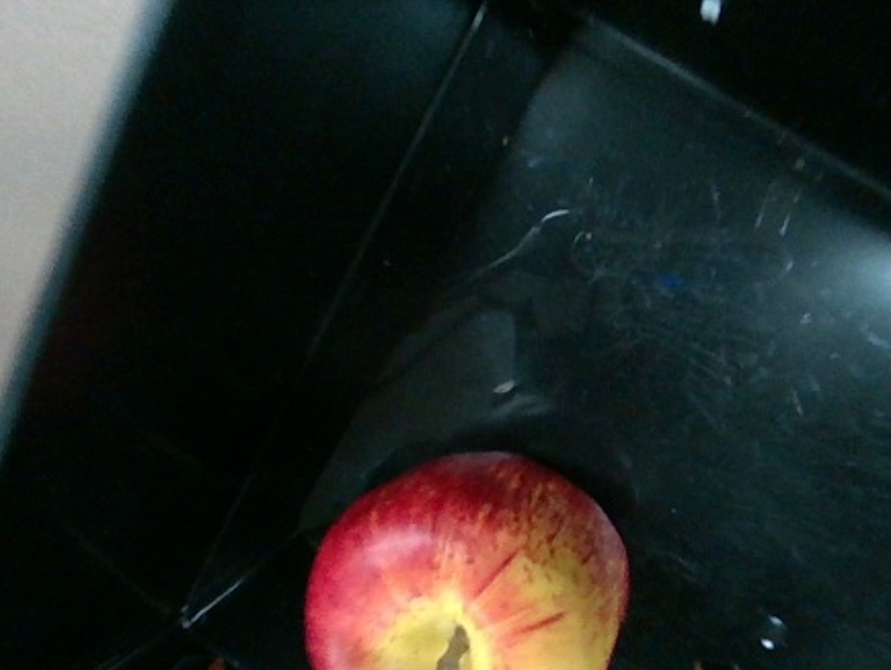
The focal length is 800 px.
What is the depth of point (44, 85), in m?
0.237
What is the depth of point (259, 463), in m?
0.241
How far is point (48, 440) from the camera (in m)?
0.147
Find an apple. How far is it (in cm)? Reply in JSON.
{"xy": [467, 613], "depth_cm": 15.8}
